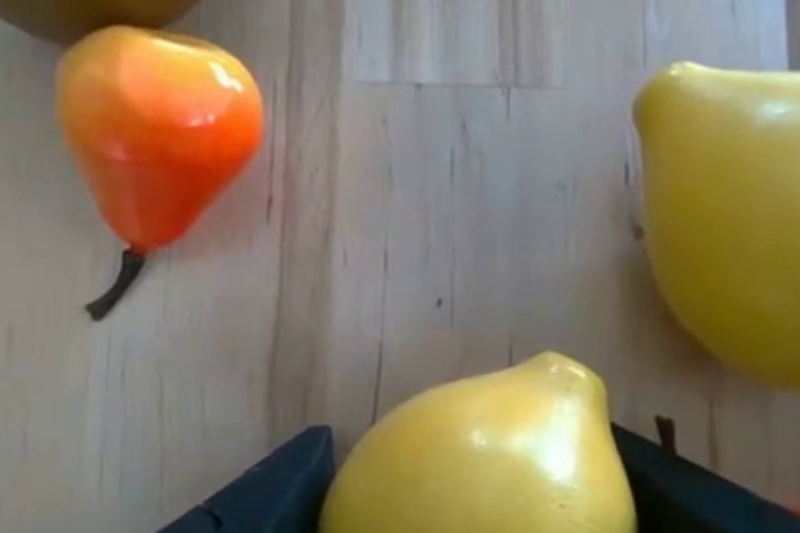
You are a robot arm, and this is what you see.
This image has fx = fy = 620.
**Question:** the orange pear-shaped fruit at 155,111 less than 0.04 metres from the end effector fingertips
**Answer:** no

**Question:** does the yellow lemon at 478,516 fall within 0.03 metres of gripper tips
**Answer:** no

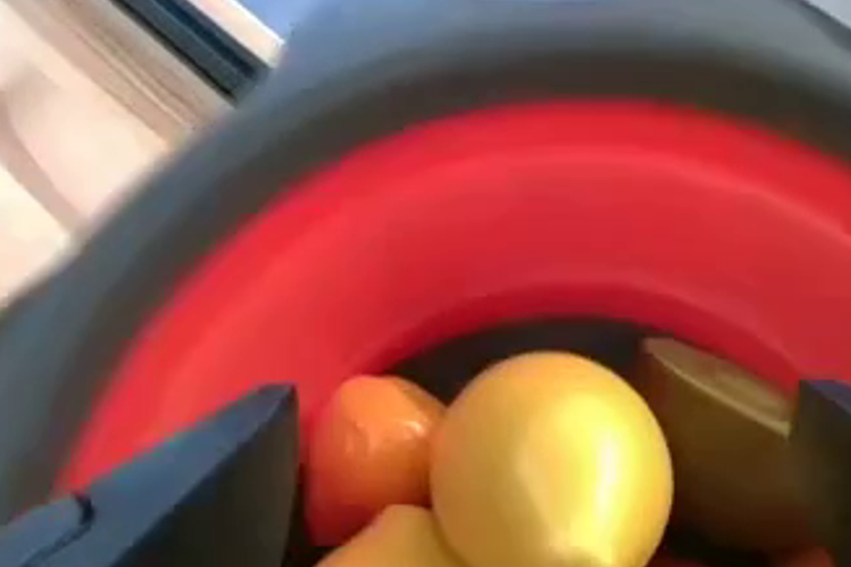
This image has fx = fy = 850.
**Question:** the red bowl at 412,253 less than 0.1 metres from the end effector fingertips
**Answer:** yes

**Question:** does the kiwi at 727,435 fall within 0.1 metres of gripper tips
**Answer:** yes

